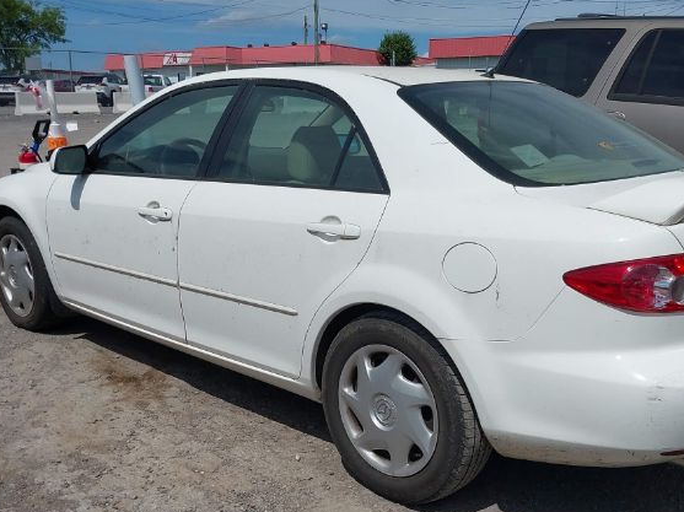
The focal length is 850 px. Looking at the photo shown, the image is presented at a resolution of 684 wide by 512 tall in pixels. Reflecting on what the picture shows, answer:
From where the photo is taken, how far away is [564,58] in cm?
716

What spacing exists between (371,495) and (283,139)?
1577 mm

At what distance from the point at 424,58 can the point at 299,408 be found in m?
56.4

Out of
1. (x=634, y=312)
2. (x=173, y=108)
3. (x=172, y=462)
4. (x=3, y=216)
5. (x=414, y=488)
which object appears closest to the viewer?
(x=634, y=312)

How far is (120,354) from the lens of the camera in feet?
16.4

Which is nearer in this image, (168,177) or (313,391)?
(313,391)

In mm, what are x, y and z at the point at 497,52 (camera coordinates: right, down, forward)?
(9894, -12914, 53335)

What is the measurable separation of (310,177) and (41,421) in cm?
178

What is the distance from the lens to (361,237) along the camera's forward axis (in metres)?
3.18

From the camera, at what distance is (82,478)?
3.51 metres

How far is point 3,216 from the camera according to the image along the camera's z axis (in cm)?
535

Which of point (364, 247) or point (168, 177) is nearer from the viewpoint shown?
point (364, 247)

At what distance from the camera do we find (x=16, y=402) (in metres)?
4.31

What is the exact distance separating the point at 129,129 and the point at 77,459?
1.78 meters

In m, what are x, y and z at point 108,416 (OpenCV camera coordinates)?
(-1.11, 0.77, 4.12)

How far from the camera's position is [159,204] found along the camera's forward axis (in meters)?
4.08

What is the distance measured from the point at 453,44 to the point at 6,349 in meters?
58.3

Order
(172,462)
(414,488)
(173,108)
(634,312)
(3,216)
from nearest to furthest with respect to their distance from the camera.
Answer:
(634,312) < (414,488) < (172,462) < (173,108) < (3,216)

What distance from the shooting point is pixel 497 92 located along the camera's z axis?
3776 mm

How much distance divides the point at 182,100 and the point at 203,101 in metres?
0.18

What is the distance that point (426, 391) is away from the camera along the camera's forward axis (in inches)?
118

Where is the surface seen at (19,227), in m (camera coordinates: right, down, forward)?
(-1.89, -0.16, 5.15)

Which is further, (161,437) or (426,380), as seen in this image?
(161,437)
